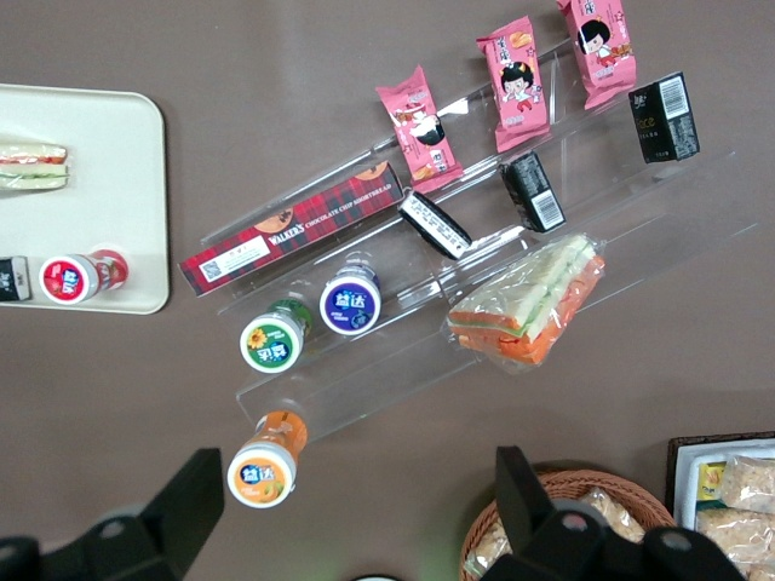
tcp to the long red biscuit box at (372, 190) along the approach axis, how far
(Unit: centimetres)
32.0 cm forward.
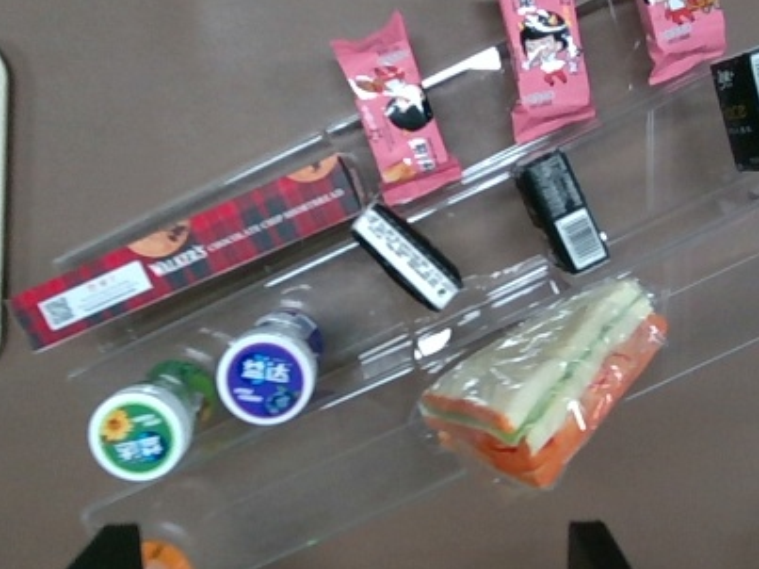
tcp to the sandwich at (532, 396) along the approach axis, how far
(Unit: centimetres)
18.4 cm forward.
